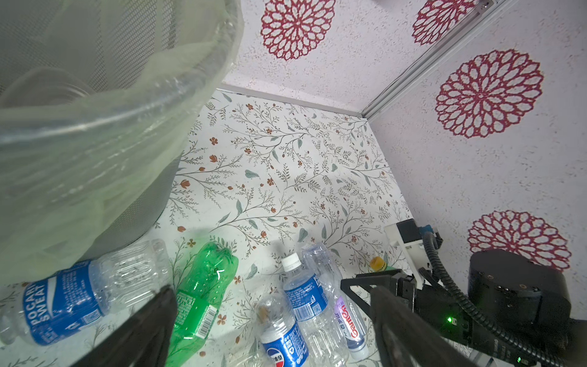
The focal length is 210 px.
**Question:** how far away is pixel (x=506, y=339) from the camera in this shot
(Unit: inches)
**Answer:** around 7.9 inches

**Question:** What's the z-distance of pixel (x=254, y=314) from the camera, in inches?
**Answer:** around 12.6 inches

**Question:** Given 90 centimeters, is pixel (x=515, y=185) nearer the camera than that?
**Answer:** yes

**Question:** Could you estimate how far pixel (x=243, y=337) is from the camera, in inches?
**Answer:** around 11.9 inches

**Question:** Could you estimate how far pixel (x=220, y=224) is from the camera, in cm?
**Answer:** around 35.6 centimeters

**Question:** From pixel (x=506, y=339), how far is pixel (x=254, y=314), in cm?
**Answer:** around 29.2 centimeters

